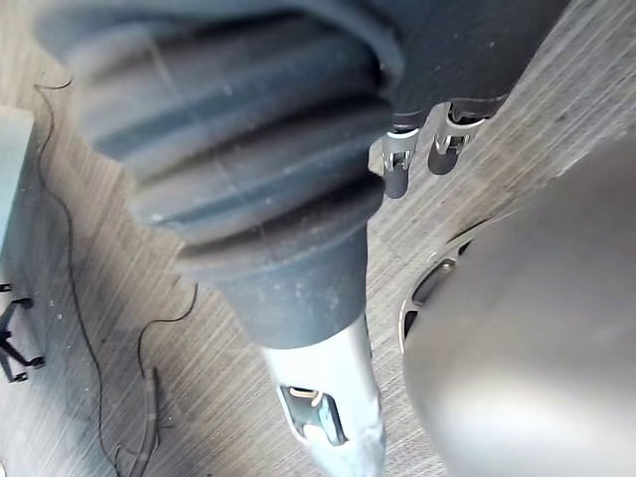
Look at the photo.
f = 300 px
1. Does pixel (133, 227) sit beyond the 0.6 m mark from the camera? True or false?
True.
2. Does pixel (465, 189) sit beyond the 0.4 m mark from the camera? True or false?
True.
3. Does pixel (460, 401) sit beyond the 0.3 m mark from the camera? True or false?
False.
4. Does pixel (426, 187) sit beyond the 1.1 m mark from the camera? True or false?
False.
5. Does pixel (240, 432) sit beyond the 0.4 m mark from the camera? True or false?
True.
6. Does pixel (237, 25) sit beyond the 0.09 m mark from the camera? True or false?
False.
